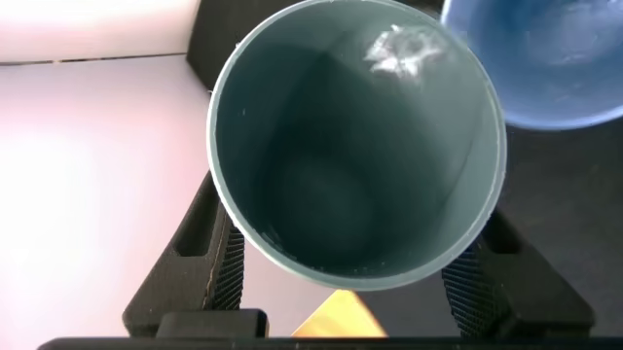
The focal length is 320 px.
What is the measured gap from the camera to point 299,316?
0.350 metres

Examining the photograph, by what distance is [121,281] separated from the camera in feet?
0.923

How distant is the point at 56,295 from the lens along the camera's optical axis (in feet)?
0.841

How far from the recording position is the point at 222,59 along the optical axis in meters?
0.393

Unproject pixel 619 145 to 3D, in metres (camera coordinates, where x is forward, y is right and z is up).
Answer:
(0.182, 0.183, 0.017)

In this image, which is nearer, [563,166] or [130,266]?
[563,166]

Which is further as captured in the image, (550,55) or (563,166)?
(563,166)

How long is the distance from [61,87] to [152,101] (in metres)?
0.091

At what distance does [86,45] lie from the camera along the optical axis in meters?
0.362

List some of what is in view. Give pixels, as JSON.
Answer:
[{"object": "teal-green cup", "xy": [357, 146]}, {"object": "water", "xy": [401, 49]}]

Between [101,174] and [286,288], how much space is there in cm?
23.1

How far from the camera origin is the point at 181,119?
0.398 meters

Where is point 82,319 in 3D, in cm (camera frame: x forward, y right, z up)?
(25.7, -18.4, -12.0)

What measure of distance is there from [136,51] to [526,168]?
44.7 cm

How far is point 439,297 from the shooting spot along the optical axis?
293 mm

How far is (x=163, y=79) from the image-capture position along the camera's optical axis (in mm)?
412

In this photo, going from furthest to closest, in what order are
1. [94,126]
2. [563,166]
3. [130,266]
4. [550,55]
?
[94,126] > [130,266] > [563,166] > [550,55]

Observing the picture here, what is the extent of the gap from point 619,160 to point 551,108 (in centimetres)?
10.3
